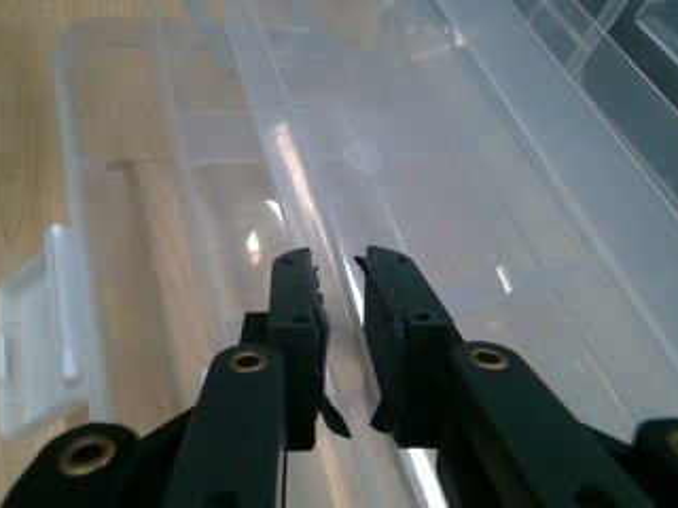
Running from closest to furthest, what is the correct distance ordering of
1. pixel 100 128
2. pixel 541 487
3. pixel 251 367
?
pixel 541 487 < pixel 251 367 < pixel 100 128

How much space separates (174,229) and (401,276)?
0.237 metres

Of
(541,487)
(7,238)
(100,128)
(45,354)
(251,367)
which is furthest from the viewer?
(100,128)

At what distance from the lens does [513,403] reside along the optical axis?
6.2 cm

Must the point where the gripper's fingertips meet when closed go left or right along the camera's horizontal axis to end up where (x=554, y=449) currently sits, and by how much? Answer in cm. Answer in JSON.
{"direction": "right", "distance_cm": 2.5}

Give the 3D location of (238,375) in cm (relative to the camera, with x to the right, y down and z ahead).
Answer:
(-1.5, 1.8, 6.6)

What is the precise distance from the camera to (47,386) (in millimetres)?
163

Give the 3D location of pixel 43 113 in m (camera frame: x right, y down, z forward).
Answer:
(-0.212, -0.101, 0.312)

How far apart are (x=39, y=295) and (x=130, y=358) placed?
7.0 cm

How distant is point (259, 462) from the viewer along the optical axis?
5.1 centimetres

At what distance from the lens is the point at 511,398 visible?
2.46 inches

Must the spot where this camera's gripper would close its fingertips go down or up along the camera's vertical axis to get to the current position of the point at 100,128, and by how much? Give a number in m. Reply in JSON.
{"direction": "up", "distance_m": 0.099}

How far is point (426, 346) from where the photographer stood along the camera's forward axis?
7.8cm

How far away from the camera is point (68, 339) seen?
0.151m

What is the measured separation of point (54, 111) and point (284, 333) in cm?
33.1

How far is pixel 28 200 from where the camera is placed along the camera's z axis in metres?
0.272

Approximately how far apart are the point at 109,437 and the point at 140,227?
10.12 inches

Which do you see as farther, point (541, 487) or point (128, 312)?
point (128, 312)

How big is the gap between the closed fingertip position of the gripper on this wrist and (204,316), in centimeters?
18.1

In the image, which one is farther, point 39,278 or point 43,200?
point 43,200

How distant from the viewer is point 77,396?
155 mm

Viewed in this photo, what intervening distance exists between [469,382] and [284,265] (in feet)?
0.169

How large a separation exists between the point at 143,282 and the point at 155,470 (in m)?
0.231

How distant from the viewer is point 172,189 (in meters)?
0.314

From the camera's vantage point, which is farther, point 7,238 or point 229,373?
point 7,238

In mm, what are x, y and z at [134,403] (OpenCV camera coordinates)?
(-107, 79, 233)

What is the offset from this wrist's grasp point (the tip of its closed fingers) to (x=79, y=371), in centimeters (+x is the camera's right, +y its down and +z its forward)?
(-8.7, 3.3, 3.6)
